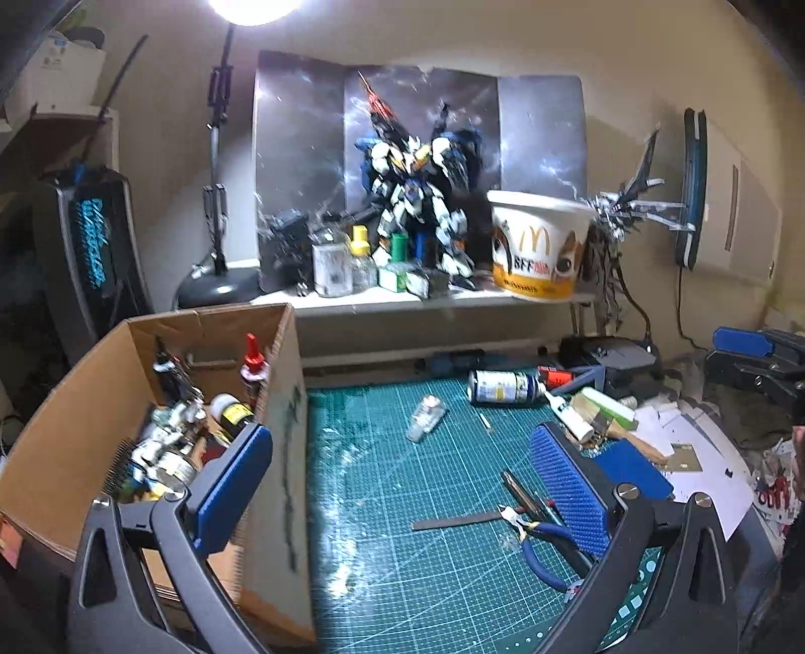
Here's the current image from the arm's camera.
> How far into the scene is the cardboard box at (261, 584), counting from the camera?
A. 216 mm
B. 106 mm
B
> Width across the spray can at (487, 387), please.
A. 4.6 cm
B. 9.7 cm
A
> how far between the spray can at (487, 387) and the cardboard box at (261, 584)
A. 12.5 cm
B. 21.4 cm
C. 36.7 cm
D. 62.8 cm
C
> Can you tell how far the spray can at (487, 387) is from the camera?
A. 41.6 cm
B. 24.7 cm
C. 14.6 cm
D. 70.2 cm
A
